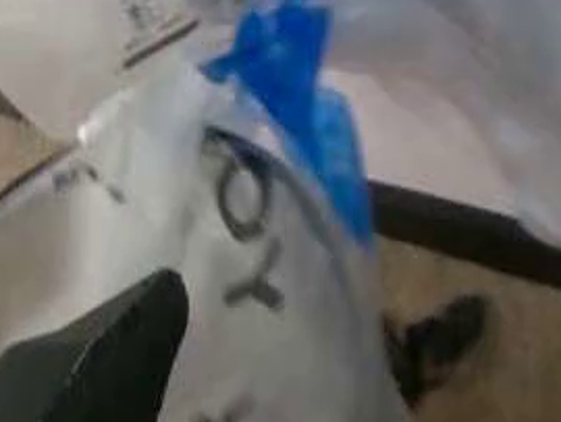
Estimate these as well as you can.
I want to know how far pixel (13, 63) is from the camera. 32.8cm
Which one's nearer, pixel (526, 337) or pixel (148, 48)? Pixel (148, 48)
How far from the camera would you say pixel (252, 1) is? 34.0cm
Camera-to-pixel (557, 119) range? 23.9cm
